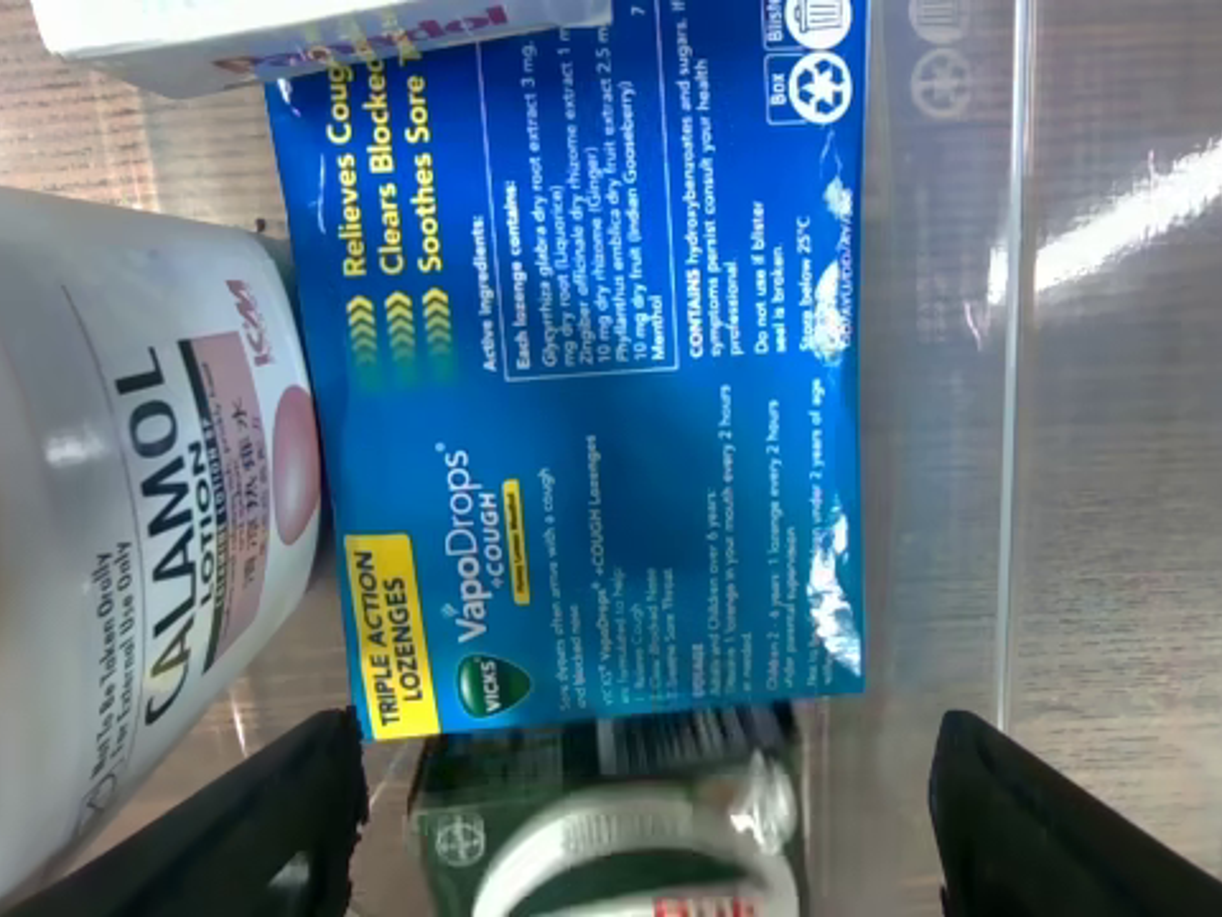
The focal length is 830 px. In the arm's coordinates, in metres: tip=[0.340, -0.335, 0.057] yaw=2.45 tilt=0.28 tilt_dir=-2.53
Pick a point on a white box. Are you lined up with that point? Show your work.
White box: pixel (179, 47)
Spot straight below the gripper: (633, 648)
Gap right in the image ≈ -0.045 m
Gap up in the image ≈ 0.073 m
Image right, in the arm's axes = (cos(yaw), sin(yaw)) = (cos(2.45), sin(2.45)) = (-0.770, 0.638)
Image up, in the arm's axes = (-sin(yaw), cos(yaw)) = (-0.638, -0.770)
Move = gap right * image right + gap up * image up = -0.045 * (-0.770, 0.638) + 0.073 * (-0.638, -0.770) = (-0.012, -0.085) m
Goal = tip + move = (0.340, -0.335) + (-0.012, -0.085) = (0.328, -0.420) m
Length of the move = sqrt((-0.012)^2 + (-0.085)^2) = 0.086 m
Lined up (within 0.02 m)? 0.086 >= 0.02, so no
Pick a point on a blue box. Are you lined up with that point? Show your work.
Blue box: pixel (576, 192)
Spot straight below the gripper: (633, 648)
Gap right in the image ≈ -0.008 m
Gap up in the image ≈ 0.065 m
Image right, in the arm's axes = (cos(yaw), sin(yaw)) = (cos(2.45), sin(2.45)) = (-0.770, 0.638)
Image up, in the arm's axes = (-sin(yaw), cos(yaw)) = (-0.638, -0.770)
Move = gap right * image right + gap up * image up = -0.008 * (-0.770, 0.638) + 0.065 * (-0.638, -0.770) = (-0.035, -0.055) m
Goal = tip + move = (0.340, -0.335) + (-0.035, -0.055) = (0.305, -0.390) m
Length of the move = sqrt((-0.035)^2 + (-0.055)^2) = 0.065 m
Lined up (within 0.02 m)? 0.065 >= 0.02, so no
